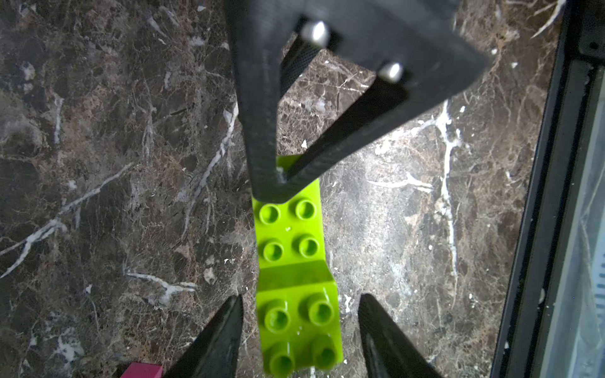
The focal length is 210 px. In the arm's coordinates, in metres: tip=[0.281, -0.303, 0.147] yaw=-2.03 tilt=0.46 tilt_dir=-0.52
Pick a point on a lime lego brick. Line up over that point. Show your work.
Lime lego brick: pixel (297, 290)
Going straight down, the gripper lands at: (297, 303)
Error right in the picture ≈ 0.000 m
Error up in the picture ≈ 0.010 m
Picture right, in the arm's axes = (cos(yaw), sin(yaw)) = (cos(-2.03), sin(-2.03)) = (-0.443, -0.896)
Picture up, in the arm's axes = (-sin(yaw), cos(yaw)) = (0.896, -0.443)
Move = error right × picture right + error up × picture up = 0.000 × (-0.443, -0.896) + 0.010 × (0.896, -0.443) = (0.009, -0.004) m
New position = tip + move = (0.281, -0.303) + (0.009, -0.004) = (0.290, -0.307) m
Length of the move = √(0.009² + (-0.004)²) = 0.010 m
Already lined up (within 0.02 m)? 0.010 < 0.02, so yes
